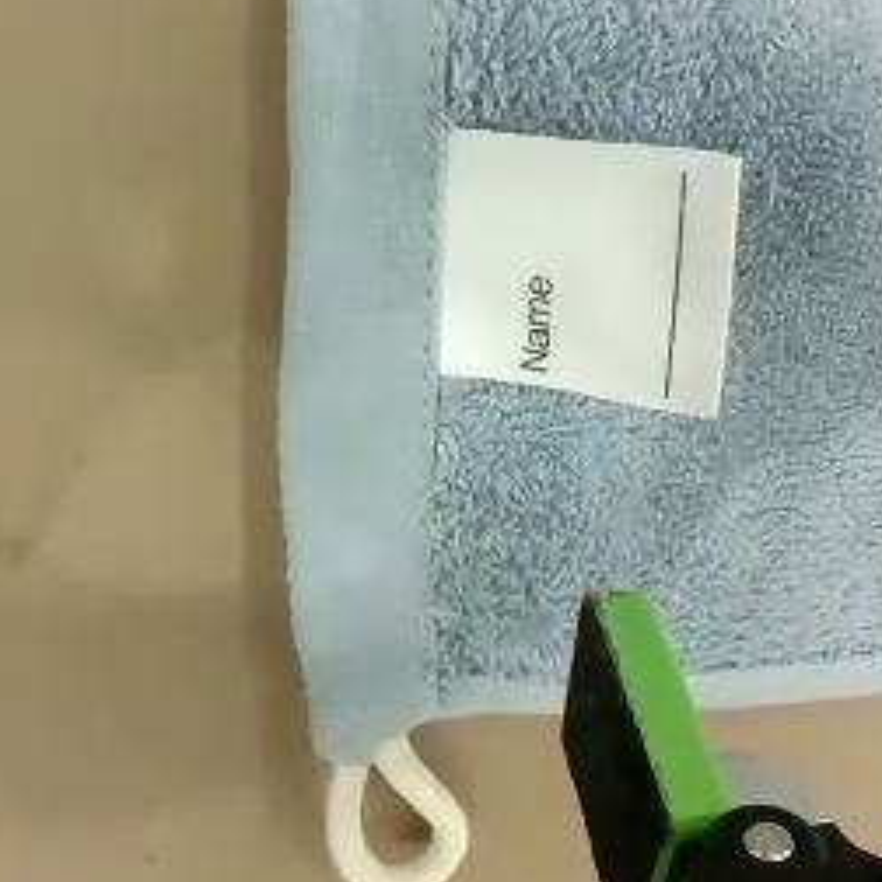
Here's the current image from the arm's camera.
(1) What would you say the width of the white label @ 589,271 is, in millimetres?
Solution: 35
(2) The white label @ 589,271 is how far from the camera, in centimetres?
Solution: 14.5
